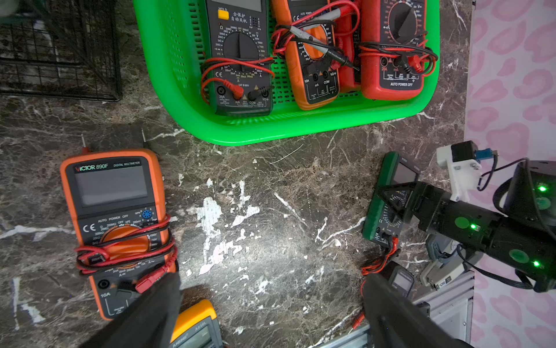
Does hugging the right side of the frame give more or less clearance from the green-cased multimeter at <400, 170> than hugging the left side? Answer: less
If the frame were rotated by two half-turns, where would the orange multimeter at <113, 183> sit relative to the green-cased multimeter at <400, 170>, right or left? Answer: left
